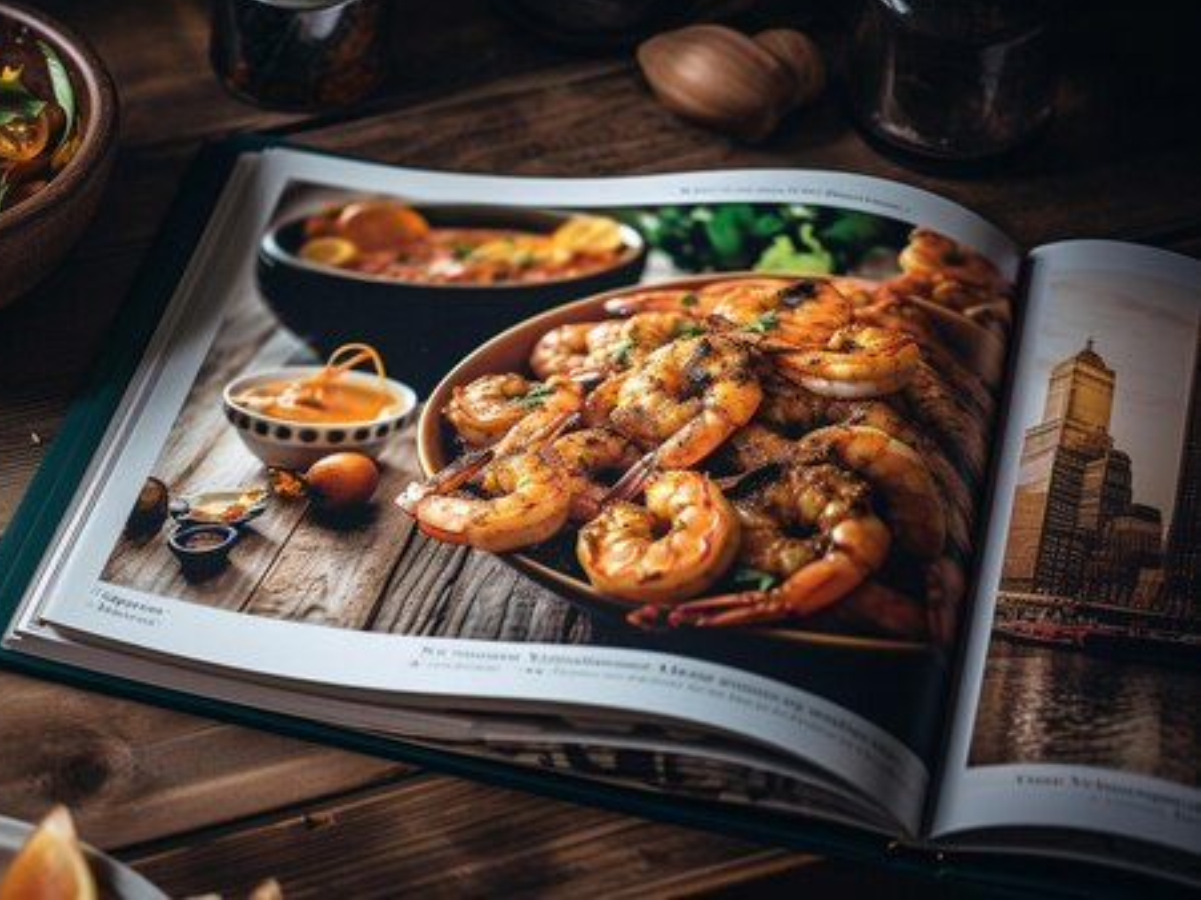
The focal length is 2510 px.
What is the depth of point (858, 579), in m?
0.685
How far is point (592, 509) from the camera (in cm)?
70.7
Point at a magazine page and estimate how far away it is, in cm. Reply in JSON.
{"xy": [515, 493], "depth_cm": 71.1}
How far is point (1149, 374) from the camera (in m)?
0.740
